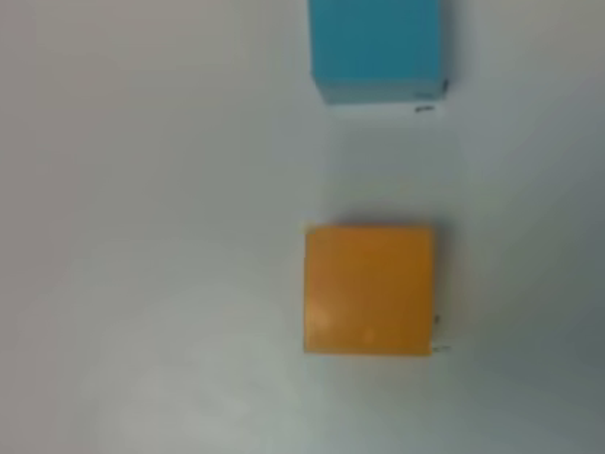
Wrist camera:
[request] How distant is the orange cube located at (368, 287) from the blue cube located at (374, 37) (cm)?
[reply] 7.9 cm
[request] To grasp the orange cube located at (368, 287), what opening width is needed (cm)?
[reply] 4.2 cm
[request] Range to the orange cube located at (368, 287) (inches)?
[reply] 11.1 in
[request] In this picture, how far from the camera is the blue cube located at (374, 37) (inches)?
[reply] 11.0 in
